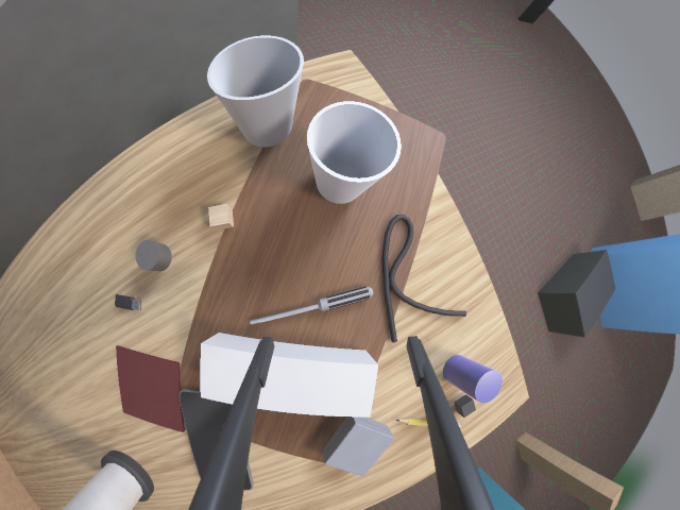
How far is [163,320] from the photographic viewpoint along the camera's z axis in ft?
0.806

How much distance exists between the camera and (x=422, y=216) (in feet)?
0.963

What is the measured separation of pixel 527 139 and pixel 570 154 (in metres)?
0.500

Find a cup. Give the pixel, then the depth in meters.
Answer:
[351,149], 0.258 meters

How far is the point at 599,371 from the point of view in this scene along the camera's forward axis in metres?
1.193

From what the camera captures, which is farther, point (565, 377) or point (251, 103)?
point (565, 377)

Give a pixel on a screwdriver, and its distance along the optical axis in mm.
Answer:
(325, 303), 258 mm

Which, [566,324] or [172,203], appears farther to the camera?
[566,324]

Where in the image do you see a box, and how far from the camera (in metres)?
(357, 444), 0.230 metres

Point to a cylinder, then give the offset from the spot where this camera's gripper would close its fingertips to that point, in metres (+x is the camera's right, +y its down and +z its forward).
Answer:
(473,378), offset (0.132, 0.075, 0.084)

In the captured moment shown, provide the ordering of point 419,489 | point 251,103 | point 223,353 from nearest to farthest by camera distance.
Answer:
point 251,103 → point 223,353 → point 419,489

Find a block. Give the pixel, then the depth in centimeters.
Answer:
(292,376), 21.0 centimeters

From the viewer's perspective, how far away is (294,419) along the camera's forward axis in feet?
0.833

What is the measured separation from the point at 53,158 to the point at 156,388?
0.552 m

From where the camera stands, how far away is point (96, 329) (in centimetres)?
22.9

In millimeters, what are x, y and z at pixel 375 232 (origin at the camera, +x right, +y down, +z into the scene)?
(38, -25, 284)

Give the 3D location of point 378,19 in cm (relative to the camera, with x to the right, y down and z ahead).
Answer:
(24.1, -146.5, 118.8)

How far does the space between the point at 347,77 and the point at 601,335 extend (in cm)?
227.7

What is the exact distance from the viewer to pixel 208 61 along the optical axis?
39.5 centimetres

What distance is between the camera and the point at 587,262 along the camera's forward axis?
1000 millimetres

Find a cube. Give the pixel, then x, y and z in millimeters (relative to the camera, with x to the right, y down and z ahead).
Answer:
(220, 217), at (-119, -38, 245)

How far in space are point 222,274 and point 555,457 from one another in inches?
65.99

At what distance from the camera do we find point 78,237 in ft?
0.770
